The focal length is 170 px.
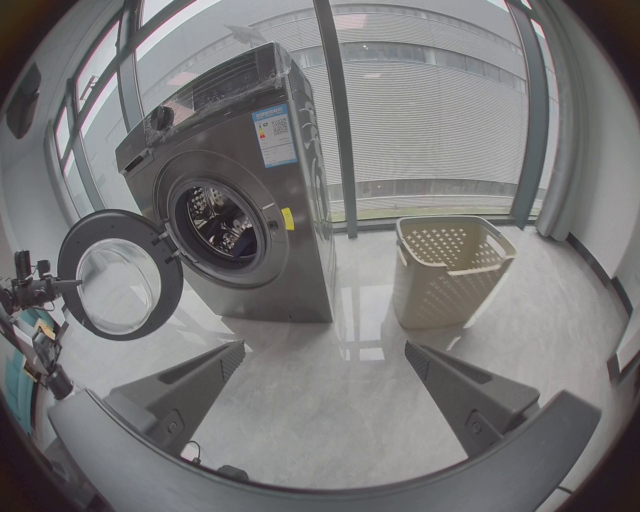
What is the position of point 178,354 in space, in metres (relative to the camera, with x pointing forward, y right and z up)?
(0.612, -0.684, -0.483)

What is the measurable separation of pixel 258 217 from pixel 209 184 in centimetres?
14.5

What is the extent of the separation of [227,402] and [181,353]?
1.235 ft

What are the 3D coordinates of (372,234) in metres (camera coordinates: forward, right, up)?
(1.142, 0.346, 0.138)

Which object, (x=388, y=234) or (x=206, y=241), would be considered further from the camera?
(x=388, y=234)

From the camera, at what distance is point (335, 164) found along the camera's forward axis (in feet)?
3.082

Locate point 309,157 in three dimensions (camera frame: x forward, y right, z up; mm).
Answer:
(359, -25, 219)

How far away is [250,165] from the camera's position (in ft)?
1.036

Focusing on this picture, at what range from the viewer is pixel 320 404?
44.4cm

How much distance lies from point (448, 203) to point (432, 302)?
95.4 centimetres

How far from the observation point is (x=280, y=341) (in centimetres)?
64.6

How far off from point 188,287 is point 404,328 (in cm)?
129.2

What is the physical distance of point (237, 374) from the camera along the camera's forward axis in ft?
1.789

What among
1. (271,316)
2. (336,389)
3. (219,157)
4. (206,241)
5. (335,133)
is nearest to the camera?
(219,157)

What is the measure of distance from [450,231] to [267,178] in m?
0.659

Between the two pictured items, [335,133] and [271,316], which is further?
[335,133]

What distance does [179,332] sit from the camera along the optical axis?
0.716 m

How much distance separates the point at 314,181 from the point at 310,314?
46.4cm

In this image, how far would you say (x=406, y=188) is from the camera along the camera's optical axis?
1.023 metres

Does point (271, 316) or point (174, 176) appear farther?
point (271, 316)

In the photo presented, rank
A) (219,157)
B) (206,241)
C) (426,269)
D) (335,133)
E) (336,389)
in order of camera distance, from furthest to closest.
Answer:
(335,133)
(206,241)
(336,389)
(426,269)
(219,157)

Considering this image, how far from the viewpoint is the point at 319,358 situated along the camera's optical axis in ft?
1.872

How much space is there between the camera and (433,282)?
420mm
